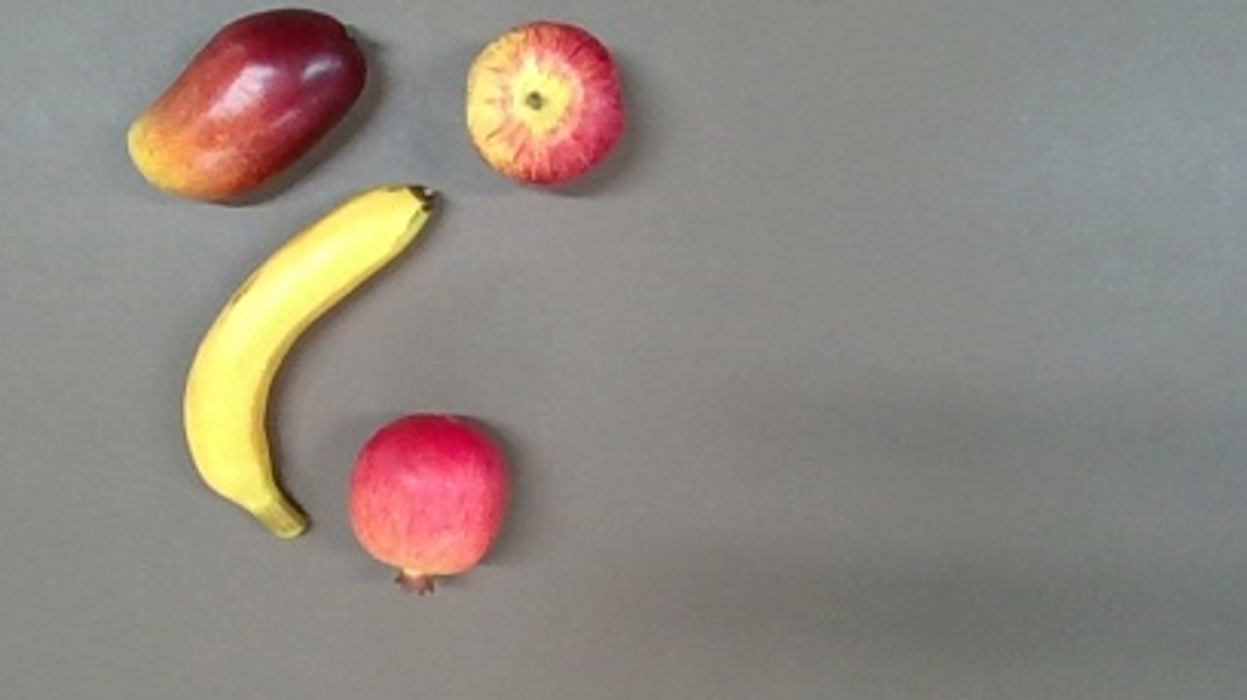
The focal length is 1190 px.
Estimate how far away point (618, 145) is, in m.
0.586
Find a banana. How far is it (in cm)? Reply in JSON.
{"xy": [340, 249], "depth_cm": 57.0}
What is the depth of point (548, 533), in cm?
61.7
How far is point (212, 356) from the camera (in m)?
0.583
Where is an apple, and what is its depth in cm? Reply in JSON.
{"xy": [545, 90], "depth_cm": 52.3}
